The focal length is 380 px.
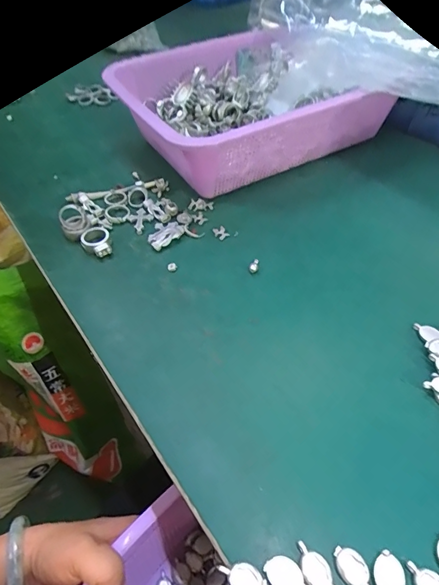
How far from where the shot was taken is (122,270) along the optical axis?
0.331 metres

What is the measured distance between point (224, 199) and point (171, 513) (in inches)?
11.67

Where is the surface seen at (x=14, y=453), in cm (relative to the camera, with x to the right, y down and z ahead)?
(-37.7, 29.6, 70.1)

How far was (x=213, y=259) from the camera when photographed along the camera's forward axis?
0.340m

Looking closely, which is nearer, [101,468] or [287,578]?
[287,578]

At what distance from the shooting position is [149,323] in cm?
29.5

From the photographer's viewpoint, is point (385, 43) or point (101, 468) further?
point (101, 468)

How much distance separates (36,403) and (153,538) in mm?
457

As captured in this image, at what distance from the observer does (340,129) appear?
1.332ft

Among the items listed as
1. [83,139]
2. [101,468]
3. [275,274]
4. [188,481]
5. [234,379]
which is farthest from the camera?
[101,468]

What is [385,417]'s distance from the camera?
0.796 feet

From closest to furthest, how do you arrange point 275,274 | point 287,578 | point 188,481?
point 287,578
point 188,481
point 275,274

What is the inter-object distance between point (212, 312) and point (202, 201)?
138 millimetres

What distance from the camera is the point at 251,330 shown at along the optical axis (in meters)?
0.287

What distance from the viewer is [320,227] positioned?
35.5 cm

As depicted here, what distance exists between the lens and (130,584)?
309 millimetres

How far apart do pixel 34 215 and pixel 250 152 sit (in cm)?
21.4

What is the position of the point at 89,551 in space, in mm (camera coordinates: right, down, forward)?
(-93, 186, 273)

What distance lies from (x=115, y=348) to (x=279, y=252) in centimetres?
16.2

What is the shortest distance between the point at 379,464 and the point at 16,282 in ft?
1.455

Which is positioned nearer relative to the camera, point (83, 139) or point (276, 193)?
point (276, 193)

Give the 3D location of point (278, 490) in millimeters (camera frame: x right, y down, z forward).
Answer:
(34, 113, 217)

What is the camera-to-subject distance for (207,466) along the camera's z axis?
0.223m
